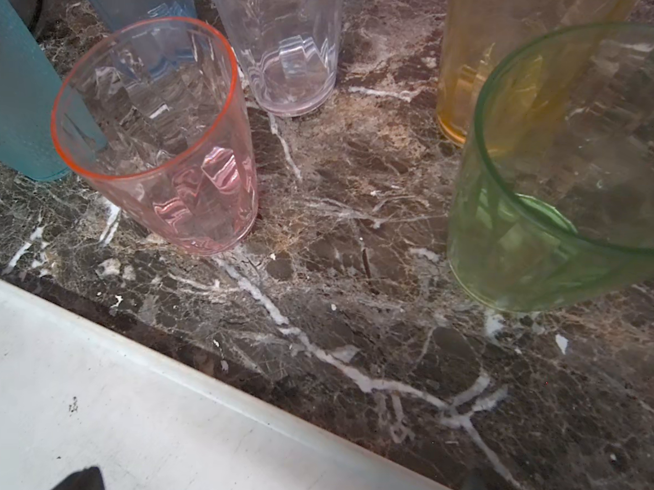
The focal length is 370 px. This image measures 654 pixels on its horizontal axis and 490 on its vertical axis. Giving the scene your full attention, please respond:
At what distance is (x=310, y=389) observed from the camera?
0.614 ft

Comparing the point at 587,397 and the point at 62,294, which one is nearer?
the point at 587,397

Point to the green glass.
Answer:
(603,184)

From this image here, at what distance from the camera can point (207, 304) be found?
20.9 centimetres

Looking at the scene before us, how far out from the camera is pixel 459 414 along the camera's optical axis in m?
0.180

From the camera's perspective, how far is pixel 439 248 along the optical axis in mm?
216

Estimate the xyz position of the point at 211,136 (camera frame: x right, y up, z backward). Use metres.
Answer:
(-0.045, 0.039, -0.142)

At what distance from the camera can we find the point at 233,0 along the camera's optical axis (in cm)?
19.6

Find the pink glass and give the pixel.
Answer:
[167, 167]

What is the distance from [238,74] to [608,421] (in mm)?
213

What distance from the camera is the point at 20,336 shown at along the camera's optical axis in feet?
0.663

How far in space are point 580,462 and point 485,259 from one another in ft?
0.315

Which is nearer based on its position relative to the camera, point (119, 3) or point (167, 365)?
point (167, 365)

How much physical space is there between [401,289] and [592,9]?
12.8cm

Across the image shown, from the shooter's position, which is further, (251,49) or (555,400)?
(251,49)

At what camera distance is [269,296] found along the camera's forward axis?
209mm

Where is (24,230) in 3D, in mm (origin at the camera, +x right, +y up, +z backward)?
(-214, 10, -239)

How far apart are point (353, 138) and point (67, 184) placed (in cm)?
20.6

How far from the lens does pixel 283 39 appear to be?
21.6 cm
